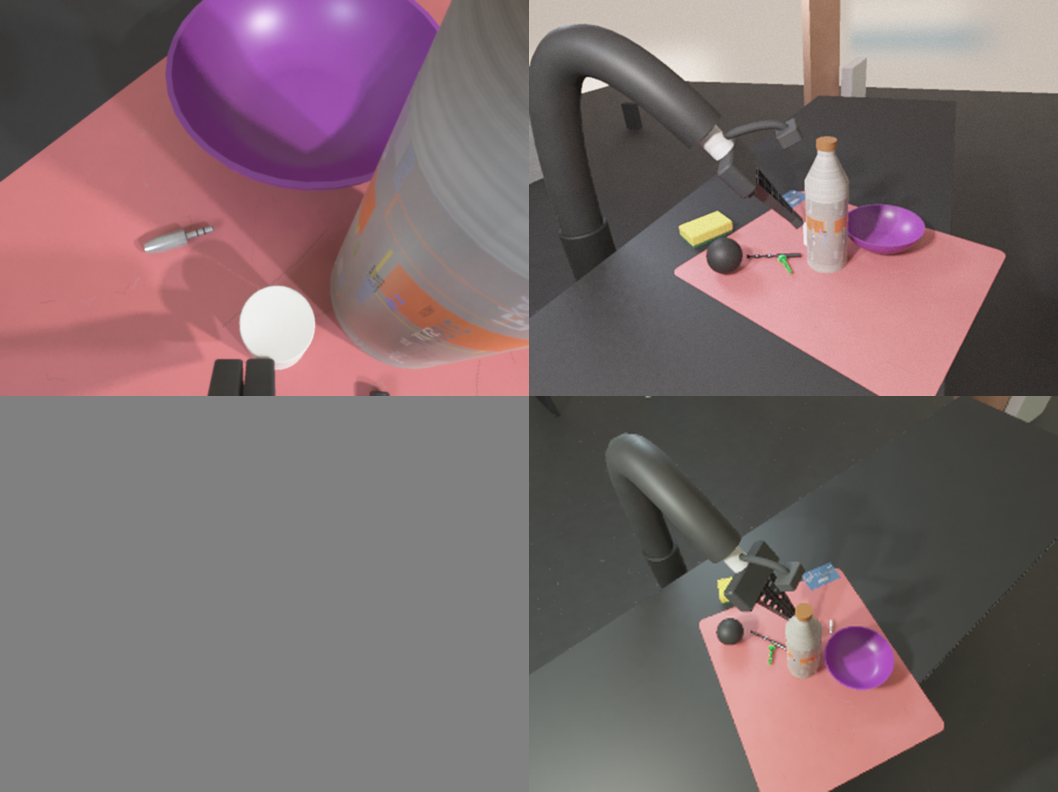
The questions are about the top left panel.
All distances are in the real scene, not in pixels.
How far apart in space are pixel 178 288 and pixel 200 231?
29 millimetres

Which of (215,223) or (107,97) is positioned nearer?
(215,223)

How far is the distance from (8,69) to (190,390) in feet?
0.740

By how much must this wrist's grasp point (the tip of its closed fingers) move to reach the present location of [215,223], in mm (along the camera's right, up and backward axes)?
(-18, 52, -63)

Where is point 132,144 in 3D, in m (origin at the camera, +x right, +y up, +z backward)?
(-0.075, 0.030, -0.236)

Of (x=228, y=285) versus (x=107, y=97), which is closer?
(x=228, y=285)

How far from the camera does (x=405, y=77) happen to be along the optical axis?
0.230m

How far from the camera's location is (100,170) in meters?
0.229

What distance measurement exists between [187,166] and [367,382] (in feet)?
0.456

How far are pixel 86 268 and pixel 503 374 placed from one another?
0.647 ft

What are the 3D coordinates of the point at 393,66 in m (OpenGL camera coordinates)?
(0.073, 0.075, -0.237)

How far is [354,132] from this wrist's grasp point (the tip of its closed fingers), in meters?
0.142

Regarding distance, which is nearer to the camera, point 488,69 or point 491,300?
point 488,69

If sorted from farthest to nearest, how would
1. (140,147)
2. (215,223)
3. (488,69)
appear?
1. (140,147)
2. (215,223)
3. (488,69)

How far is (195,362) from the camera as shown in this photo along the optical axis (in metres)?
0.185

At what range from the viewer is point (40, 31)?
0.277m

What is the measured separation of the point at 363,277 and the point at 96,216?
0.481 feet

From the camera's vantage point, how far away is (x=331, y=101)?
0.242 m

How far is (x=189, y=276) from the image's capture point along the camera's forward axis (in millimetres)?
202

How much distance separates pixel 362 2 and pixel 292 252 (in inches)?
5.89

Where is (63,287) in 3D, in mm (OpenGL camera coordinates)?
(-97, -43, -201)

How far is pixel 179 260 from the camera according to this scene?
0.676 ft

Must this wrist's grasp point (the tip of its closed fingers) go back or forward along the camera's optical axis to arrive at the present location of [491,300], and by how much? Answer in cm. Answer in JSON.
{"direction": "back", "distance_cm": 7.0}

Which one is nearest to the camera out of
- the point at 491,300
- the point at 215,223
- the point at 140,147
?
the point at 491,300

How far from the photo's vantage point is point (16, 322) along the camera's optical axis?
0.195 meters

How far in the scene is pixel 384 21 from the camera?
0.779 feet

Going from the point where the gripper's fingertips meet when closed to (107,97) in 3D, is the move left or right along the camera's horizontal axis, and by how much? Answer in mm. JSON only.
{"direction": "left", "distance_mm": 88}
